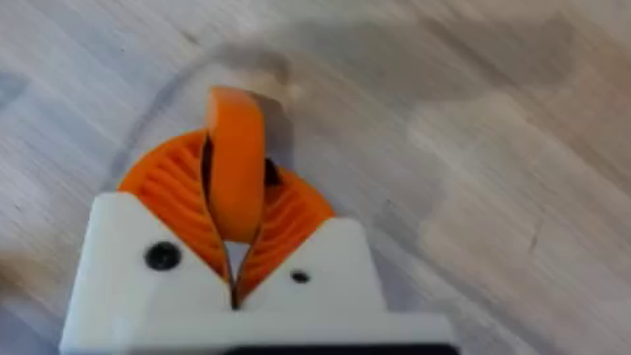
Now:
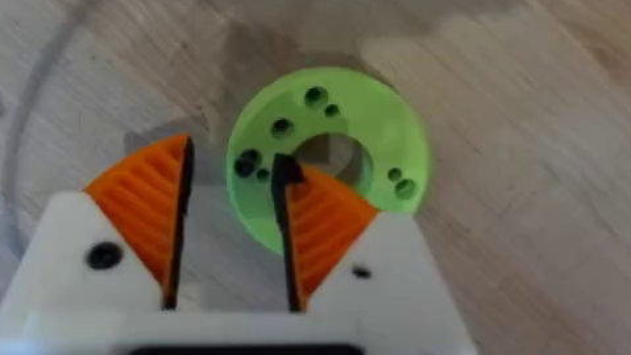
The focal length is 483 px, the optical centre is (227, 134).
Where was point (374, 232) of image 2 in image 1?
moved
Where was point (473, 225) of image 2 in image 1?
out of view
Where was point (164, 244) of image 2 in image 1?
on the gripper
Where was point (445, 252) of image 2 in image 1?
out of view
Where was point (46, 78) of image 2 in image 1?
out of view
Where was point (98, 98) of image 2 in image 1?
out of view
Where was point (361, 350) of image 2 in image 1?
on the gripper
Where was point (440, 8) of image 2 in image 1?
out of view
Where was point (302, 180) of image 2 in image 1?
on the gripper
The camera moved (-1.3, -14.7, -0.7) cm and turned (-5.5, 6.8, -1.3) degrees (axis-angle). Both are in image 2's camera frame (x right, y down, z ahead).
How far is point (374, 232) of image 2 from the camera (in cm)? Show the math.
Same point in image 1: it moved, so can't triangulate
Estimated depth: about 16.3 cm
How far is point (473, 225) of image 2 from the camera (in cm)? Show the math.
Same point in image 1: out of view, so can't triangulate
Estimated depth: about 23.5 cm
